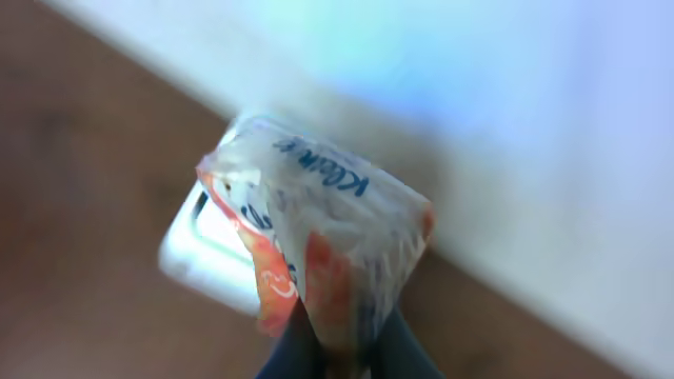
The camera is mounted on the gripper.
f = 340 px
Operator: Kindly provide the distance between the surface at 673,111 and the surface at 494,200.
A: 25.6 centimetres
B: 6.3 centimetres
C: 12.7 centimetres
Robot: C
Operator: Between the surface at 498,286 and the surface at 297,345, what's closest to the camera?
A: the surface at 498,286
B: the surface at 297,345
Robot: B
Operator: Measure the surface at 297,345 to the surface at 492,194, straight line.
A: 182.3 centimetres
B: 95.9 centimetres
C: 50.5 centimetres
D: 26.6 centimetres
Robot: D
Operator: Looking at this photo, what's the depth of the surface at 673,111?
A: 22.7 centimetres
B: 10.1 centimetres
C: 33.9 centimetres
D: 15.1 centimetres
Robot: A
Operator: What's the range from the camera to the surface at 494,200?
A: 57.8 centimetres
B: 7.4 centimetres
C: 14.6 centimetres
D: 29.1 centimetres
Robot: D
Operator: Does the camera see the surface at 225,246 at a greater distance than the surface at 492,194?
A: Yes
B: No
Robot: B
Operator: How far into the scene is the surface at 429,339, counting from the camera?
A: 32.6 centimetres
B: 13.0 centimetres
C: 20.6 centimetres
D: 8.2 centimetres
Robot: A
Operator: Work out how far the surface at 498,286 is from the surface at 429,339.
A: 10.8 centimetres
B: 21.8 centimetres
C: 5.4 centimetres
Robot: A
